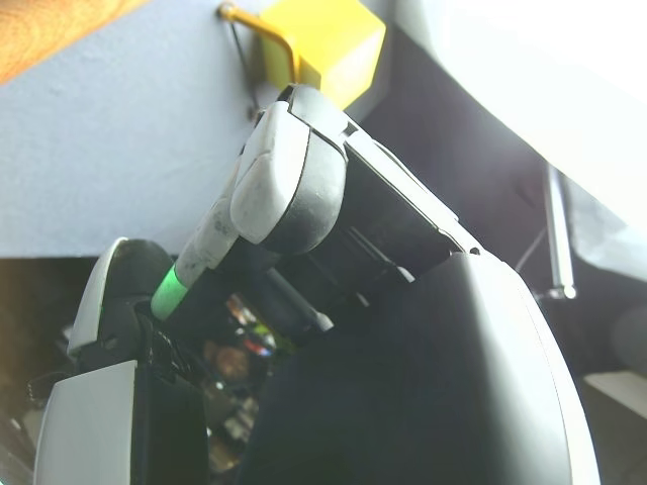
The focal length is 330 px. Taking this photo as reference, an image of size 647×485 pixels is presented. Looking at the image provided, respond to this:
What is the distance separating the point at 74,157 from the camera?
1.078ft

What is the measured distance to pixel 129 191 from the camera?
42.4 cm

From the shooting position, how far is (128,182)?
0.413 metres

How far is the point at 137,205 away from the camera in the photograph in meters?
0.450

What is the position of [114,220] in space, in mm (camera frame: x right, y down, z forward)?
(-307, -50, 439)

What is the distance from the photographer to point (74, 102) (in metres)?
0.287

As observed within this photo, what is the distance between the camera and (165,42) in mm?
315

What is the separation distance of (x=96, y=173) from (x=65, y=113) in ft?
0.291

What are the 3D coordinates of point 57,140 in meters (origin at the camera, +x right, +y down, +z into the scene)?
(-0.266, -0.108, 0.300)

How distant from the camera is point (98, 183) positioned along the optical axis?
378mm

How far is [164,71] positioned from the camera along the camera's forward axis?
1.100 feet

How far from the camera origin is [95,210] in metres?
0.404

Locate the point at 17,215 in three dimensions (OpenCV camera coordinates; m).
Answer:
(-0.329, -0.042, 0.325)
